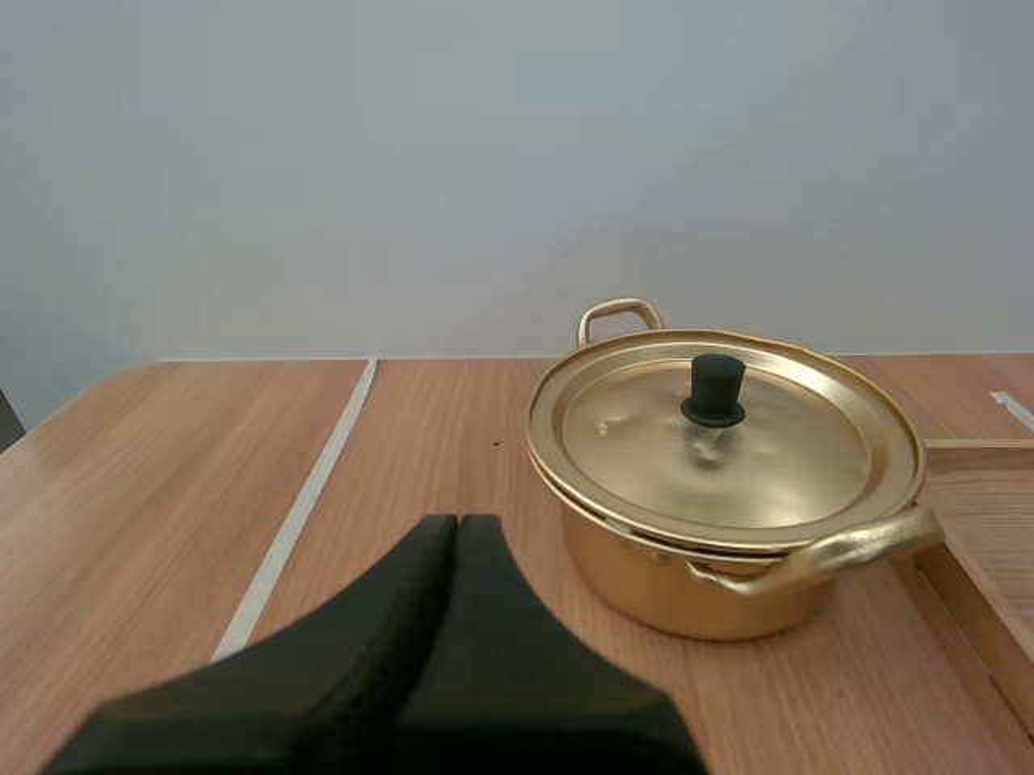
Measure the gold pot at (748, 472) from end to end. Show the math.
Actual size ≈ 15.6 cm
Edge pixels: (526, 427), (924, 546)
Size in the image = √((924 − 526)² + (546 − 427)²) = 415 px
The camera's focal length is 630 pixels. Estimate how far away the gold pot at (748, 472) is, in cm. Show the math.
Distance from the camera = focal length × actual size / size in the image = 630 × 15.6 / 415 = 23.7 cm
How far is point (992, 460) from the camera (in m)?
0.340
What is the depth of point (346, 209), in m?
0.443
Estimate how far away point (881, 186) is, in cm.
42.0
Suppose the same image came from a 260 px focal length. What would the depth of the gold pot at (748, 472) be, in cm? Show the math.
Distance from the camera = focal length × actual size / size in the image = 260 × 15.6 / 415 = 9.8 cm
